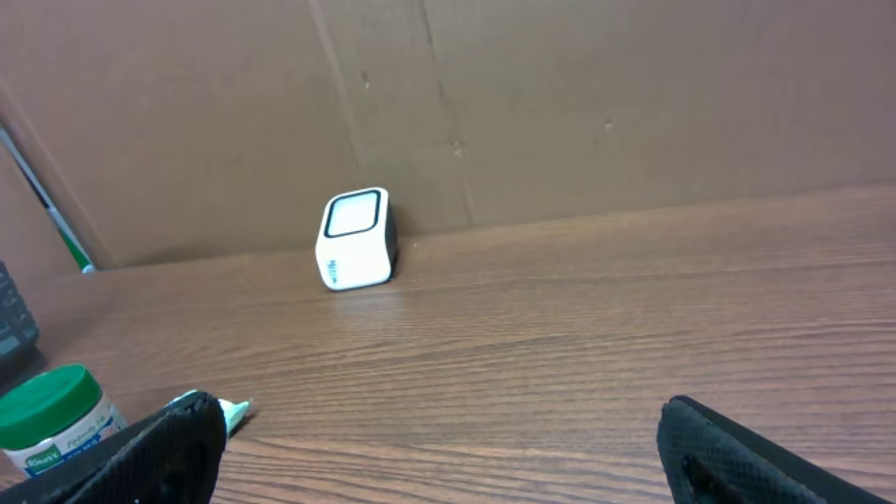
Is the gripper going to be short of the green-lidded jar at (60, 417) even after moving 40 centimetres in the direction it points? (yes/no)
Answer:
No.
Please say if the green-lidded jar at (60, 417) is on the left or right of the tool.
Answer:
Left.
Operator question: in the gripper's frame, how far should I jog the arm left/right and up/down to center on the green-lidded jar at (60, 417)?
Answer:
28.2 centimetres left and 17.7 centimetres down.
